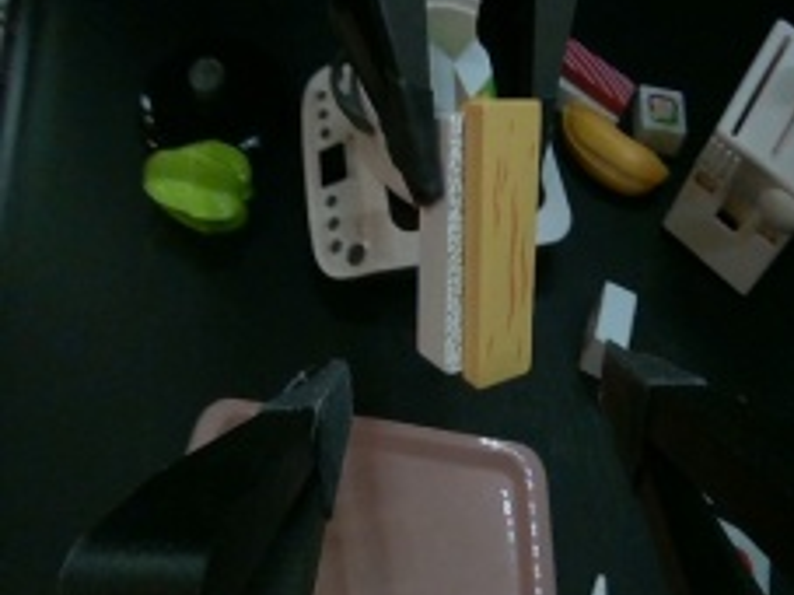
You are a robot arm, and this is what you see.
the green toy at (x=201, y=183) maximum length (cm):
7.4
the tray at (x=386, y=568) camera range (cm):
33.2
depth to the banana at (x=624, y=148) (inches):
17.5
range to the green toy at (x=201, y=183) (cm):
39.1
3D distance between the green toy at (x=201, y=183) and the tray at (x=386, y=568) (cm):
23.9
